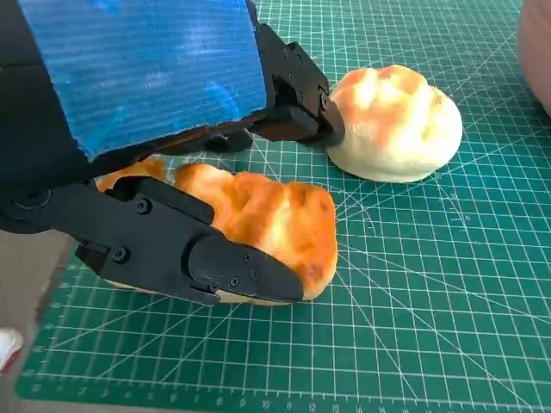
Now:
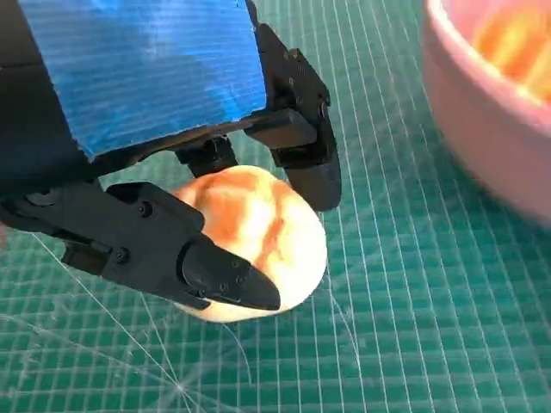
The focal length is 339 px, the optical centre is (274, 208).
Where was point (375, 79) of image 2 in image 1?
[455, 50]
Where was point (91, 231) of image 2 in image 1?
on the gripper
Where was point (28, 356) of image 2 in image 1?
hidden
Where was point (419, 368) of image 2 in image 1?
[516, 240]
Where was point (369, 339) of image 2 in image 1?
[472, 216]
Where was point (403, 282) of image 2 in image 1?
[495, 183]
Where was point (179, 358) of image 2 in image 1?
hidden
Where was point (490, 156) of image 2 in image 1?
out of view
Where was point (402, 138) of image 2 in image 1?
[482, 91]
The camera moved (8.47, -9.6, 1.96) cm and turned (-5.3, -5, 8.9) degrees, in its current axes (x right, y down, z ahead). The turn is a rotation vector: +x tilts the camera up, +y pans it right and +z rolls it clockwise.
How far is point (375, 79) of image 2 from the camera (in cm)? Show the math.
Match in image 1: (455, 50)
Lens distortion: small
With the camera's turn undone = (455, 50) rotated by (5.3, 5, -8.9) degrees = (474, -31)
Parallax in y = -31 - 79 = -110 px
Pixels from centre = -31 - 208 = -239 px
Depth = (focal length · move down - pixels from centre · move ahead) / parallax = (339 · (-9.6) - (-239) · 1.96) / (-110) = (-3254.4 - (-468.44)) / (-110) = -2785.96 / (-110) = 25.3 cm
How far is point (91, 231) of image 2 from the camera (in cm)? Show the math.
Match in image 1: it moves with the camera, so can't triangulate
Depth ≈ 7.2 cm
